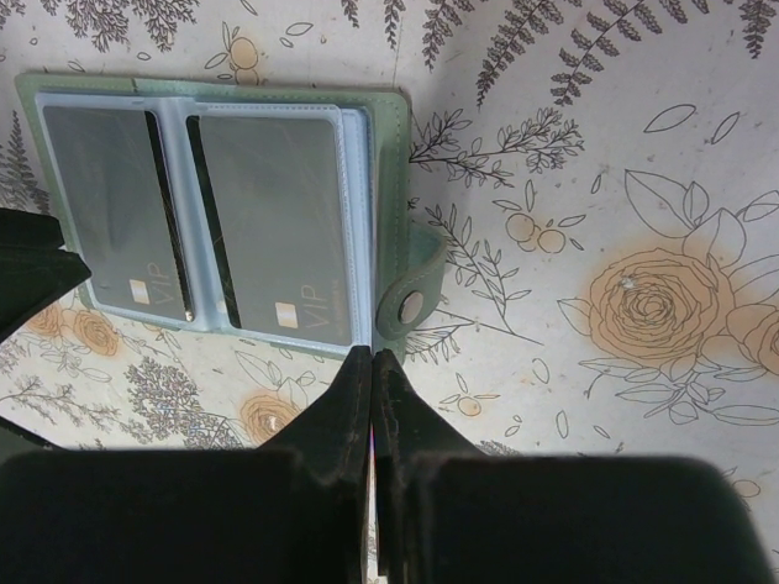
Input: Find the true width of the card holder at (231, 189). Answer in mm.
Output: 97
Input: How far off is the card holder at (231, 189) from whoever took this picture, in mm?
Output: 184
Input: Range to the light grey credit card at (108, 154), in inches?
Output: 7.8
